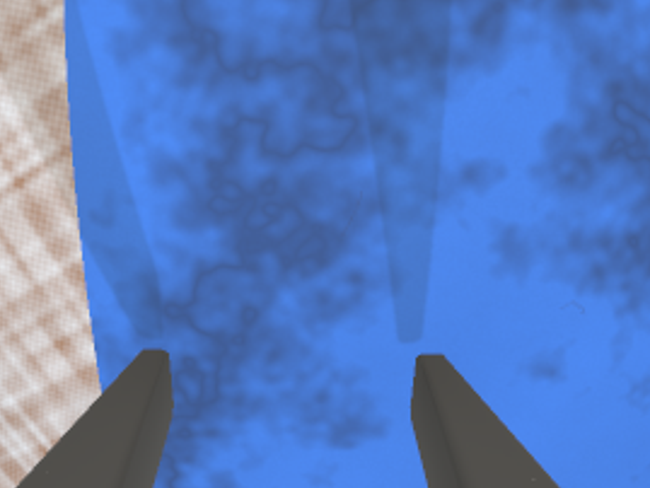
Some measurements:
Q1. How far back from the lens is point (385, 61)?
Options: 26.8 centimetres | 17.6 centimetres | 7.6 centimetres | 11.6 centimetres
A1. 11.6 centimetres

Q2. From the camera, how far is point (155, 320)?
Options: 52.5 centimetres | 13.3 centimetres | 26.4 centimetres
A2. 13.3 centimetres

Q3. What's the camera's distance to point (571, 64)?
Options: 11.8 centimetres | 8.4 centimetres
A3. 11.8 centimetres

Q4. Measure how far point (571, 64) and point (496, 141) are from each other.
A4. 2.1 centimetres.

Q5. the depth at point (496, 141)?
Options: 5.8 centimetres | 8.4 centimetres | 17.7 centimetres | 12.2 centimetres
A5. 12.2 centimetres

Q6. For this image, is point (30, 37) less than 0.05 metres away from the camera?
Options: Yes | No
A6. No

